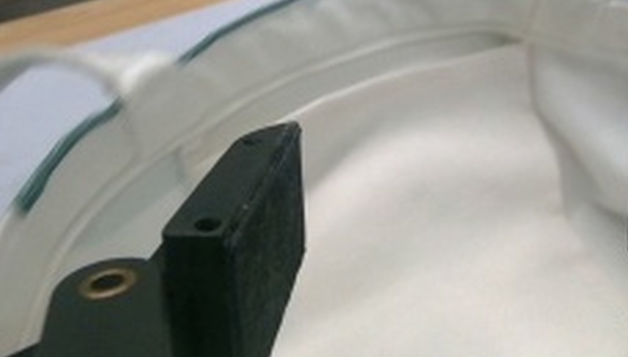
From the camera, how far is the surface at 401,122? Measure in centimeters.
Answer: around 25.1 centimeters
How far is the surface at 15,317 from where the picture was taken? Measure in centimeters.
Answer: around 17.5 centimeters
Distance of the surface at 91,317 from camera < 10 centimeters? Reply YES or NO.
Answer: YES
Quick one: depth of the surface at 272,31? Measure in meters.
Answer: around 0.214 meters
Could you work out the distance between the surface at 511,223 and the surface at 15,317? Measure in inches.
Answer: around 7.1 inches
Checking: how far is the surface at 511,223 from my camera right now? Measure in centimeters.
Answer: around 24.9 centimeters
